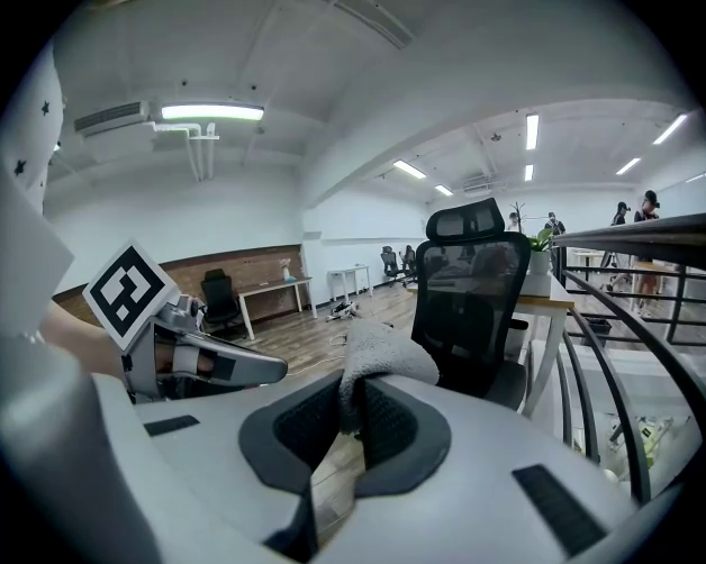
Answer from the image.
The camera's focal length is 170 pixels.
**As seen in the photo, which lies farther from the camera: the chair at (473,311) or the cloth at (372,355)?**
the chair

**From where this photo was taken, how far away is pixel (435,176)?**
4.67 m

**how far between the cloth at (372,355) and pixel (435,176)**
6.29 m

**the depth at pixel (218,274)?**
2.43 m

